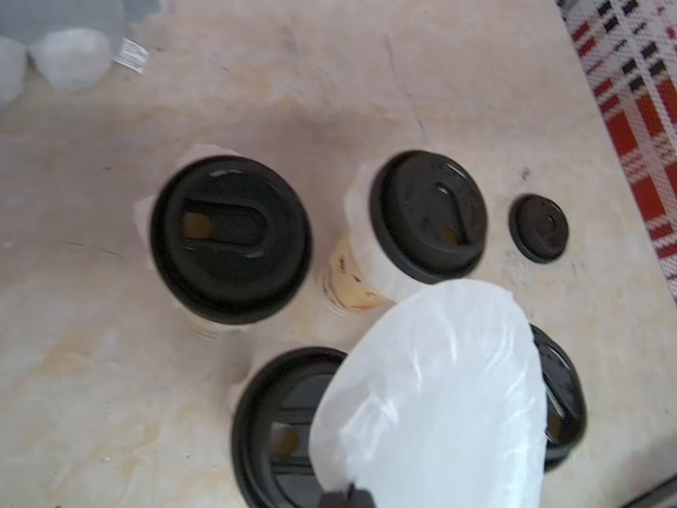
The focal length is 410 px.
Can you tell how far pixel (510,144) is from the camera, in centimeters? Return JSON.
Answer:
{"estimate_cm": 58.6}
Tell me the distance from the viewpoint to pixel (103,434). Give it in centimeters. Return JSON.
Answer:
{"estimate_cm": 32.5}
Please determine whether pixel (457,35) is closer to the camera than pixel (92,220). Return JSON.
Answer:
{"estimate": false}
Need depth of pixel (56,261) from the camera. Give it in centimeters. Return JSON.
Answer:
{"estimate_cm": 35.3}
